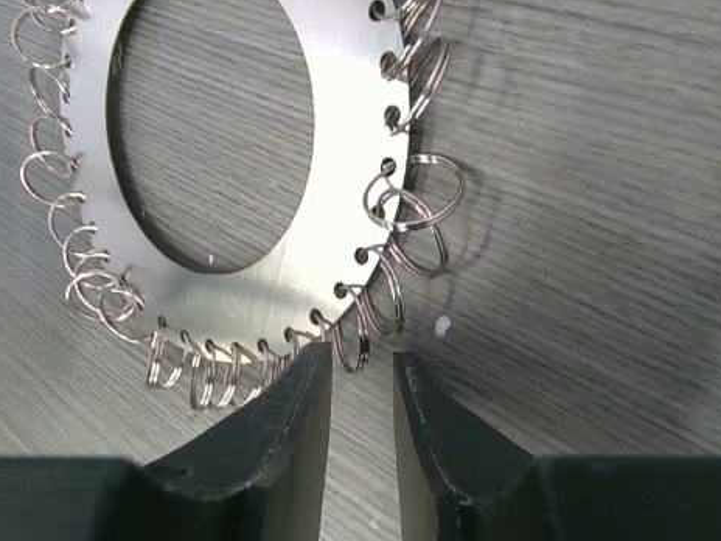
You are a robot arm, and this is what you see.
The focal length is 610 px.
Measured from the camera, the surface at (714, 165) is 4 in away.
The range from the camera to the surface at (369, 73) is 6 in.
The z-distance from the camera to the surface at (149, 299) is 8 in.
